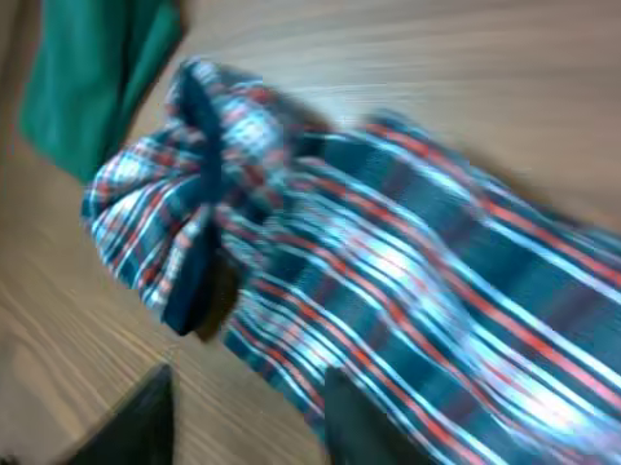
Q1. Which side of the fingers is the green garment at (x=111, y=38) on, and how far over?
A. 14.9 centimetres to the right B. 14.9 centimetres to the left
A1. B. 14.9 centimetres to the left

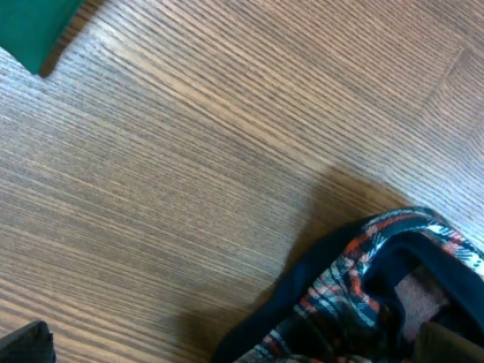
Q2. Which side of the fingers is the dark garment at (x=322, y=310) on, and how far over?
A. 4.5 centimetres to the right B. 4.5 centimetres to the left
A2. A. 4.5 centimetres to the right

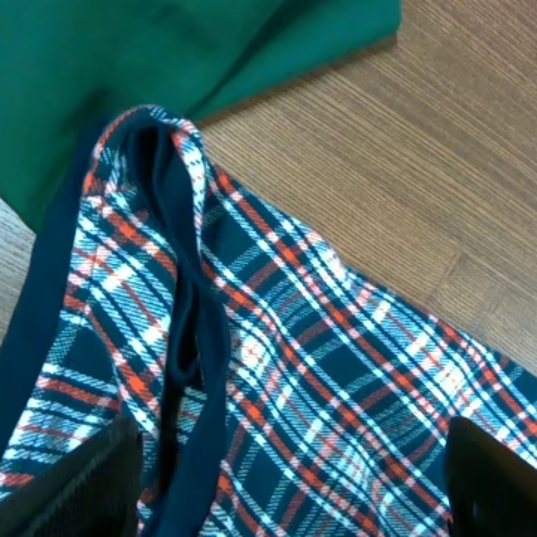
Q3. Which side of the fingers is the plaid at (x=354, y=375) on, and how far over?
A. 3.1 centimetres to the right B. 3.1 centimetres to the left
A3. A. 3.1 centimetres to the right

